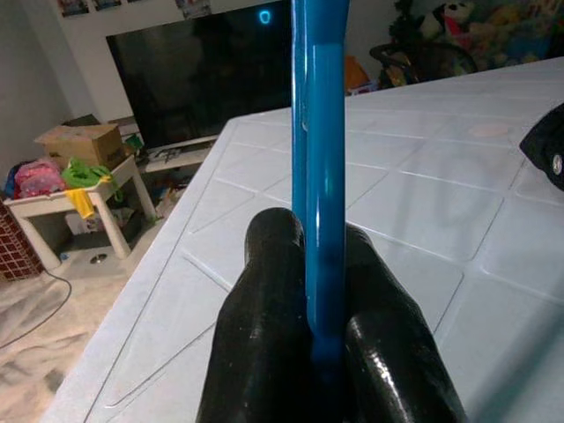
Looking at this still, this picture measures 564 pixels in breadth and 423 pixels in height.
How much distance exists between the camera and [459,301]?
20.0 cm

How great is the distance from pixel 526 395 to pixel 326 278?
14.4cm

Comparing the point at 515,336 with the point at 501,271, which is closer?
the point at 515,336

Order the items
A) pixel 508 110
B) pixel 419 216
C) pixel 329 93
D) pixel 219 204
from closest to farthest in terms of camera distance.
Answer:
pixel 329 93 < pixel 419 216 < pixel 219 204 < pixel 508 110

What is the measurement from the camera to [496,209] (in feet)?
0.918

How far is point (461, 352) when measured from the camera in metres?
0.171

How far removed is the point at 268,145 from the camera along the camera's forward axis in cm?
55.2

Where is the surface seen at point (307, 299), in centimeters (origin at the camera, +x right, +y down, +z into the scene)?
(0.4, 1.5, 6.2)

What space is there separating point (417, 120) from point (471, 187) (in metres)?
0.245

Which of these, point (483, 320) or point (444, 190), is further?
point (444, 190)

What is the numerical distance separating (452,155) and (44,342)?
4.962ft

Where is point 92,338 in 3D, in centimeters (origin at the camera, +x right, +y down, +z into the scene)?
(-12.2, 8.1, 22.6)

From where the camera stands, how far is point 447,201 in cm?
30.3

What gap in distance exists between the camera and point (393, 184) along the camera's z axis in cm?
35.0

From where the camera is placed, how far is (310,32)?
6.2cm

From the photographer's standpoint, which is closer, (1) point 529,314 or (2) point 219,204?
(1) point 529,314

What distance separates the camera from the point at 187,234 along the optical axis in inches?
12.97

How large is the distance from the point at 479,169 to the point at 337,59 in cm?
34.0

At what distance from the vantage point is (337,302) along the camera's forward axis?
0.197 feet

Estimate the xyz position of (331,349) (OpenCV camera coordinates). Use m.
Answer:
(0.008, 0.024, 0.060)

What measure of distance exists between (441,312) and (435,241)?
0.232 feet

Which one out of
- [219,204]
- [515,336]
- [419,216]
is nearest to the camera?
[515,336]

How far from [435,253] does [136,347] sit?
0.200 m
